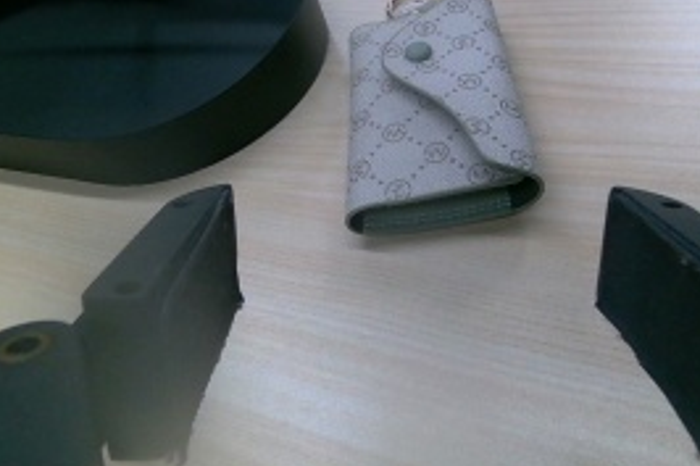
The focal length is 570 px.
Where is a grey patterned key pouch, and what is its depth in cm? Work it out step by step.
Pixel: (440, 140)
Edge pixels: (351, 107), (519, 107)
Size in the image = 519 - 351 = 168 px
Actual size ≈ 6.2 cm
Distance = focal length × actual size / size in the image = 570 × 6.2 / 168 = 21.0 cm
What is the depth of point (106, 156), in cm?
23.5
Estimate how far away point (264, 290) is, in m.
0.197
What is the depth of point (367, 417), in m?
0.161
